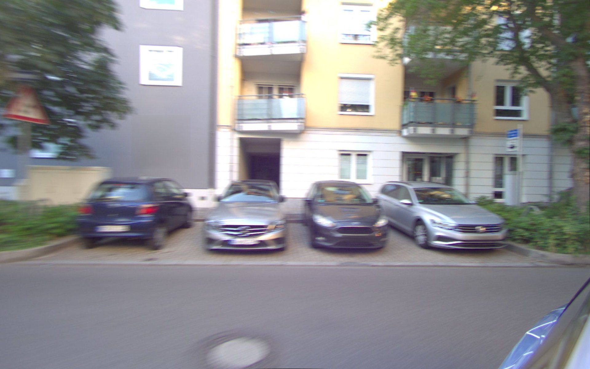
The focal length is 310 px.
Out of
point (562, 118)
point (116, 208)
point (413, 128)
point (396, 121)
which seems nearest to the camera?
point (116, 208)

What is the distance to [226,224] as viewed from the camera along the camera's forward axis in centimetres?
619

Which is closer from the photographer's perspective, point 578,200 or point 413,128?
point 578,200

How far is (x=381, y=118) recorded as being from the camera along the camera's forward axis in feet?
41.4

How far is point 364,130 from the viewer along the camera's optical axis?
12564 mm

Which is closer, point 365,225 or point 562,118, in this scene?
point 365,225

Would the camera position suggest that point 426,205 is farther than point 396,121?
No

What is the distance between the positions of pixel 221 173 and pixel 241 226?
6.39m

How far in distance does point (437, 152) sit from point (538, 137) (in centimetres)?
395

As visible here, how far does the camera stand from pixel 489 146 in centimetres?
1286

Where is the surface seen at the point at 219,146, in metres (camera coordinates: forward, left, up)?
(12.28, 2.87, 1.32)

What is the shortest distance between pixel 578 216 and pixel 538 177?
7.19 metres

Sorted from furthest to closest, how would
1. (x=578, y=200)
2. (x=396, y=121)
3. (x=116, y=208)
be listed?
(x=396, y=121) > (x=578, y=200) > (x=116, y=208)

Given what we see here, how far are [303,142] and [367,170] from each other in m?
2.94

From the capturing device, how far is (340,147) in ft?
41.2

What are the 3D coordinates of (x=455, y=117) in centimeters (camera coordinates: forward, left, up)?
(1181, -637, 235)

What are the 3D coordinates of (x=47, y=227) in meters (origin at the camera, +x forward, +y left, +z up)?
(6.41, 5.11, -0.94)

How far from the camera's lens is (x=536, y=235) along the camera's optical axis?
687 centimetres

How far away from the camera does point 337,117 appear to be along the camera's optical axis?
1254 cm

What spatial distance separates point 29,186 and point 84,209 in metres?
4.22

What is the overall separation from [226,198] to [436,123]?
867cm

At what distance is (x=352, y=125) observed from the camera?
12579mm

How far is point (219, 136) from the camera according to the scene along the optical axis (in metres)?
12.3
